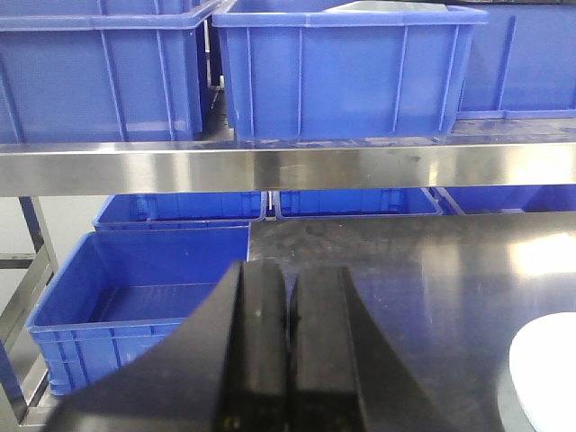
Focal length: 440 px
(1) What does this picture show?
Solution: Plastic bins sit on metal shelving, with a round white object at the lower right and dark gripper fingers in front.
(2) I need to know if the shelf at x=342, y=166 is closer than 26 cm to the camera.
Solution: no
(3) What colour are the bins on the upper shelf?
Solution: Blue
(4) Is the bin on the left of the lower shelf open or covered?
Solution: It is open at the top.
